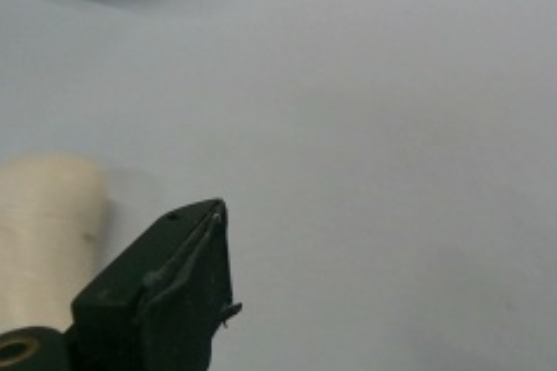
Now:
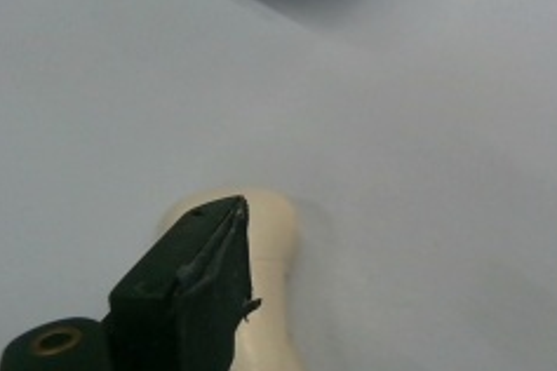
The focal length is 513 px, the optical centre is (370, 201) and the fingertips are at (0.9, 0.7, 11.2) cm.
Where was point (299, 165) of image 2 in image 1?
[116, 132]
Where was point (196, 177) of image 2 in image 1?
[2, 154]
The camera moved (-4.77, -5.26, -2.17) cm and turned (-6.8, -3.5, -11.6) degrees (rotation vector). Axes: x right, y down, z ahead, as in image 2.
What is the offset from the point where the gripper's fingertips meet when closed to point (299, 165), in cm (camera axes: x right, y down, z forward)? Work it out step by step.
Match in image 1: (116, 132)
Lens distortion: small
With the camera's turn undone = (116, 132) rotated by (6.8, 3.5, 11.6) degrees = (172, 25)
Shift in y = 25 - 165 = -140 px
Pixels from centre = 25 - 201 = -176 px
Depth = (focal length * move down - pixels from centre * move ahead) / shift = (513 * (-5.26) - (-176) * (-2.17)) / (-140) = (-2698.38 - 381.92) / (-140) = -3080.3 / (-140) = 22.0 cm
Right of the camera = (x - centre x) * depth / focal length = (299 - 370) * 22.0 / 513 = -3.0 cm
Down from the camera = (y - centre y) * depth / focal length = (165 - 201) * 22.0 / 513 = -1.5 cm
Offset = (right, down, depth) - fingertips = (-3.0, -1.5, 22.0) - (0.9, 0.7, 11.2) = (-3.9, -2.2, 10.8) cm
Between the fingers? no
